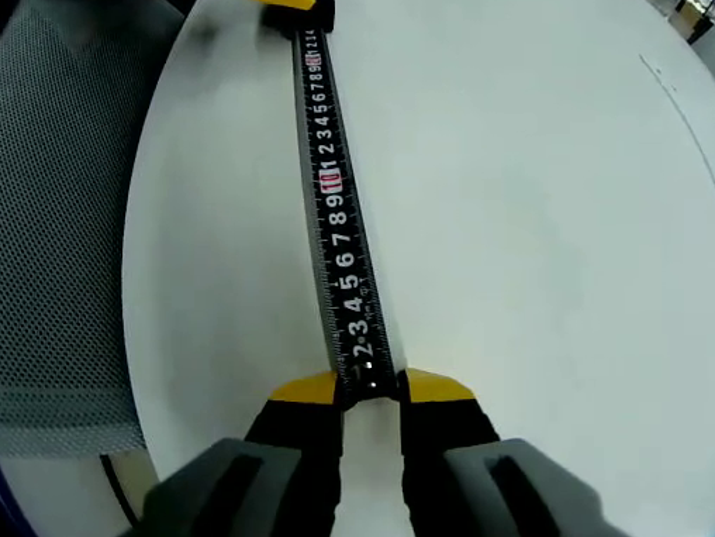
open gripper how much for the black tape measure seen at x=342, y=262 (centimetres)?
2.5 cm
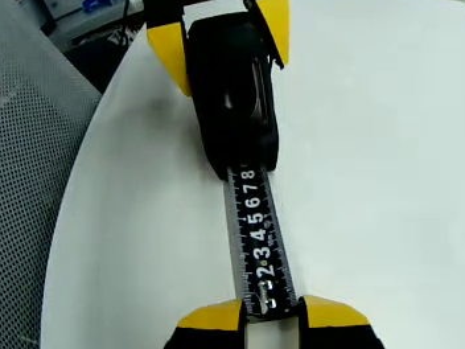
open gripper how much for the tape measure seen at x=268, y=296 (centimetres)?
2.4 cm
